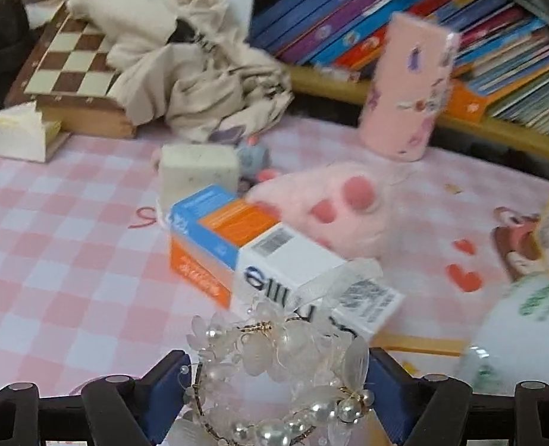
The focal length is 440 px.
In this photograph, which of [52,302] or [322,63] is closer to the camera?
[52,302]

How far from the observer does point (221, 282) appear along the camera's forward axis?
10.56 inches

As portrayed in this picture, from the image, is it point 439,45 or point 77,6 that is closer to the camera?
point 77,6

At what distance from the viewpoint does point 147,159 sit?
0.412m

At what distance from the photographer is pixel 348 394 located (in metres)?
0.127

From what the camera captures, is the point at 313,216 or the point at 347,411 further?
the point at 313,216

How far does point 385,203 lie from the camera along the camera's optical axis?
0.296 metres

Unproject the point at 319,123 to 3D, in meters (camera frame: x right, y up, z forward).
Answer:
(0.056, 0.125, 0.548)

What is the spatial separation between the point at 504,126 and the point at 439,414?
619 mm

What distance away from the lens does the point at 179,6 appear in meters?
0.422

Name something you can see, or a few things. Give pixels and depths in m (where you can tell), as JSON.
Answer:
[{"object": "crumpled beige garment", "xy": [184, 43], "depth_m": 0.427}, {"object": "pale rectangular block", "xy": [198, 170], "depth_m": 0.290}, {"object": "pink-and-white checked tabletop", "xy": [11, 257], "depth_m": 0.280}, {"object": "pearl-and-clear-petal beaded bracelet", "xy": [279, 385]}, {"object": "wooden chessboard", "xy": [71, 66], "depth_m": 0.416}, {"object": "barcode", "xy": [261, 251], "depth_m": 0.249}]

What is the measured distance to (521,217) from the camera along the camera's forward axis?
45.3cm

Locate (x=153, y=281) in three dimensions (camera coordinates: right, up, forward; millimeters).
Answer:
(-81, -39, 288)

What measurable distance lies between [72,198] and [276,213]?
17.7 centimetres

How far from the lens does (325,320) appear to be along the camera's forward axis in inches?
8.95

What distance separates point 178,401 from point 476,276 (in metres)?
0.307

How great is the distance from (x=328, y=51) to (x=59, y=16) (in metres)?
0.358

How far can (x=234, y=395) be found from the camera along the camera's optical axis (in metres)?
0.130
